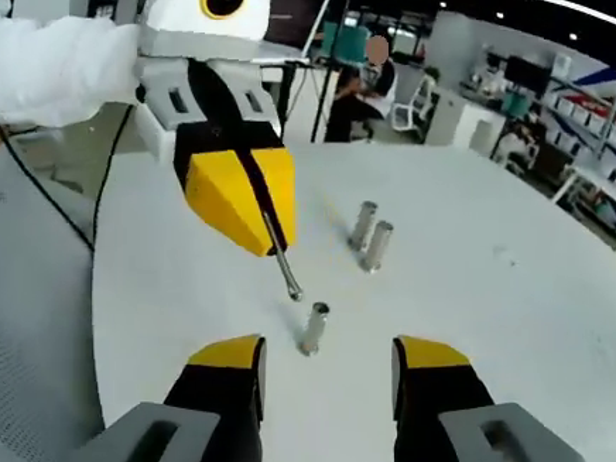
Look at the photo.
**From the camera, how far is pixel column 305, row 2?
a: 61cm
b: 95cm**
a

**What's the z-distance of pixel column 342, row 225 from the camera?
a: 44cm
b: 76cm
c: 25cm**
a

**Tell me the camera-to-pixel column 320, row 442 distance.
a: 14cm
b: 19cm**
b

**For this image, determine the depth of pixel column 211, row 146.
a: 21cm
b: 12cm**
b

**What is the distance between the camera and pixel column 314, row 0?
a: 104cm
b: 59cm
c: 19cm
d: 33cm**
b

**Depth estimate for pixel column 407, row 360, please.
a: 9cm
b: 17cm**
a

